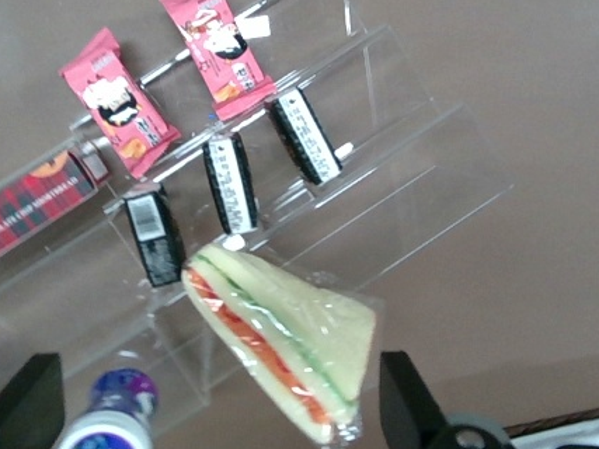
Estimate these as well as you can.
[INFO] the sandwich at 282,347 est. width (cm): 8.2
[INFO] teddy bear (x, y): Teddy bear not visible
